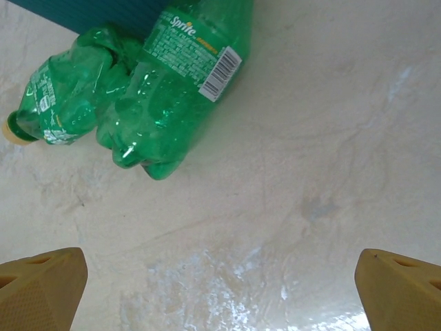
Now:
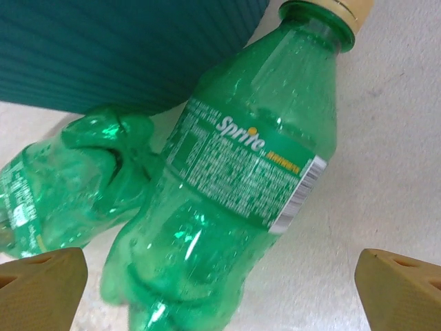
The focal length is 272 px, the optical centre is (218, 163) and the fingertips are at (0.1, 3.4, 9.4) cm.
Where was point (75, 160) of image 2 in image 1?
[86, 56]
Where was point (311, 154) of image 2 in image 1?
[224, 43]
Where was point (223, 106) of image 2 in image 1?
[175, 10]
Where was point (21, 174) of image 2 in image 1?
[46, 74]
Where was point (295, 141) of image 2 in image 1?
[214, 32]
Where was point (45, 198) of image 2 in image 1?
[62, 89]
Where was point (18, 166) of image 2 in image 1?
[45, 69]
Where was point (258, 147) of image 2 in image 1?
[191, 33]
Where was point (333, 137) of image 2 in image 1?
[245, 42]
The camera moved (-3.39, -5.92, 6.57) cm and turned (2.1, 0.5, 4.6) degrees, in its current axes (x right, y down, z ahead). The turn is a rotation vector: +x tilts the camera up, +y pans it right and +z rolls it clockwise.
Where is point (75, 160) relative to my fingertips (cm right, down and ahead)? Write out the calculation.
Same point in image 1: (86, 56)
Lens distortion: small
Without the rotation = (86, 56) rotated by (-2.1, -0.5, -4.6) degrees = (77, 78)
Shift in y = 78 - 160 = -82 px
Pixels from centre = 78 - 163 = -85 px
Depth = (focal length * move down - pixels from centre * move ahead) / shift = (272 * (-5.92) - (-85) * 6.57) / (-82) = (-1610.24 - (-558.45)) / (-82) = -1051.79 / (-82) = 12.8 cm
Right of the camera = (x - centre x) * depth / focal length = (75 - 218) * 12.8 / 272 = -6.7 cm
Down from the camera = (y - centre y) * depth / focal length = (160 - 163) * 12.8 / 272 = -0.1 cm
Offset = (right, down, depth) - fingertips = (-6.7, -0.1, 12.8) - (0.1, 3.4, 9.4) = (-6.8, -3.5, 3.4) cm
Would closing now pinch that exact spot? no
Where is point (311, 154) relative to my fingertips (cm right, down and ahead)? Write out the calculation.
Same point in image 1: (224, 43)
Lens distortion: small
Without the rotation = (224, 43) rotated by (-2.1, -0.5, -4.6) degrees = (212, 55)
Shift in x = 212 - 311 = -99 px
Pixels from centre = 212 - 218 = -6 px
Depth = (focal length * move right - pixels from centre * move ahead) / shift = (272 * (-3.39) - (-6) * 6.57) / (-99) = (-922.08 - (-39.42)) / (-99) = -882.66 / (-99) = 8.9 cm
Right of the camera = (x - centre x) * depth / focal length = (311 - 218) * 8.9 / 272 = 3.0 cm
Down from the camera = (y - centre y) * depth / focal length = (154 - 163) * 8.9 / 272 = -0.3 cm
Offset = (right, down, depth) - fingertips = (3.0, -0.3, 8.9) - (0.1, 3.4, 9.4) = (2.9, -3.7, -0.5) cm
Would closing now pinch that exact spot? no
